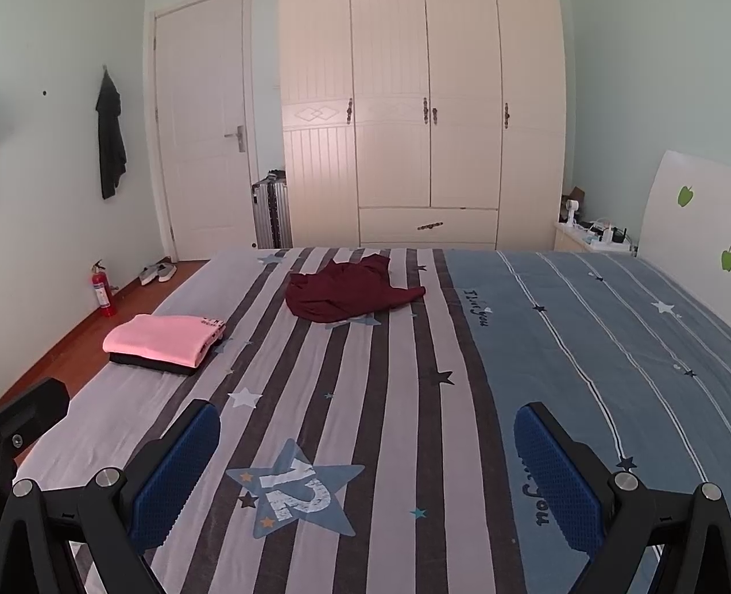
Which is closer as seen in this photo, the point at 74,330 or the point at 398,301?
the point at 398,301

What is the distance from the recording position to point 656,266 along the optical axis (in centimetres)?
120.5

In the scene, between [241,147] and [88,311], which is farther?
[241,147]

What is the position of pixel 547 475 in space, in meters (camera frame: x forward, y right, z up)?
(0.080, 0.051, -0.051)

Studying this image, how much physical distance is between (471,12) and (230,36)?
169.1 centimetres

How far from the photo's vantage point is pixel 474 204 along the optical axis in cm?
189.7

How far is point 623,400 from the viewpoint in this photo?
22.64 inches

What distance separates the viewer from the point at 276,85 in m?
2.082

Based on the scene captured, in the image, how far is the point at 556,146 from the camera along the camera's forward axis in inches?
67.33

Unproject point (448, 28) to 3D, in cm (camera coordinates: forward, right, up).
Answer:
(148.0, 46.2, 147.9)

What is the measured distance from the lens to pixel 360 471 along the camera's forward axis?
49.7 cm

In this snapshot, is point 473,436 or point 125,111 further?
point 125,111

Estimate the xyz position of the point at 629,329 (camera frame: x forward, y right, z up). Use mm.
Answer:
(808, 767, -97)

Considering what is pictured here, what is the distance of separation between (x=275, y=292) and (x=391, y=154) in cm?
115.9

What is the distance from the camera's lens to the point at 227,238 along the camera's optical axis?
262.0 cm

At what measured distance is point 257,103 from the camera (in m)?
2.143

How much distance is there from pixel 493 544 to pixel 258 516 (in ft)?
1.087

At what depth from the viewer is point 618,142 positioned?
1528 millimetres

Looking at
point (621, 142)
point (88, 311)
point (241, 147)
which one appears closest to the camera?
point (621, 142)

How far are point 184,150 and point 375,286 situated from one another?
87.88 inches

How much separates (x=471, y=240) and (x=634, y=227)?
3.226ft

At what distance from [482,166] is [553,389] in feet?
4.974

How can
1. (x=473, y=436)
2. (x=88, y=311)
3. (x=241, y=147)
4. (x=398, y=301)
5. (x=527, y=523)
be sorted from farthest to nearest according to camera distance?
(x=241, y=147) → (x=88, y=311) → (x=398, y=301) → (x=473, y=436) → (x=527, y=523)
